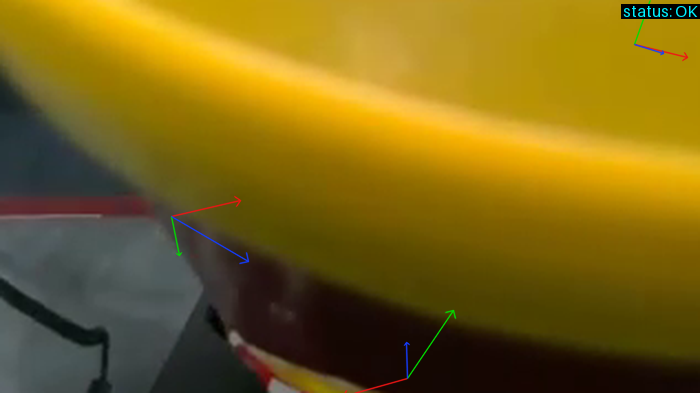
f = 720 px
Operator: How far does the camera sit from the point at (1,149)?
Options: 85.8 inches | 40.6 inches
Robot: 40.6 inches
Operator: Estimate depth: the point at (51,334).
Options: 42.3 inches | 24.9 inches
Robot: 42.3 inches
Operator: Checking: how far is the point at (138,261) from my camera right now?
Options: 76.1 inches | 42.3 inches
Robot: 42.3 inches
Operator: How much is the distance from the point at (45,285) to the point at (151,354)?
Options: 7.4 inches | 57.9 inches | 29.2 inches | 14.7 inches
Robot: 7.4 inches
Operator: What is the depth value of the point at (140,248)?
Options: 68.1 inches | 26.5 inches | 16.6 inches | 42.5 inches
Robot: 42.5 inches
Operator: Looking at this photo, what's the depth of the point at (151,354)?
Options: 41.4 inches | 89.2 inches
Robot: 41.4 inches
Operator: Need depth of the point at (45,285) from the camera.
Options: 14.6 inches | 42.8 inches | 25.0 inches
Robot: 42.8 inches
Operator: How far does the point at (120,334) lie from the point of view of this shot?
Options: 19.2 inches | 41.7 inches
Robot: 41.7 inches
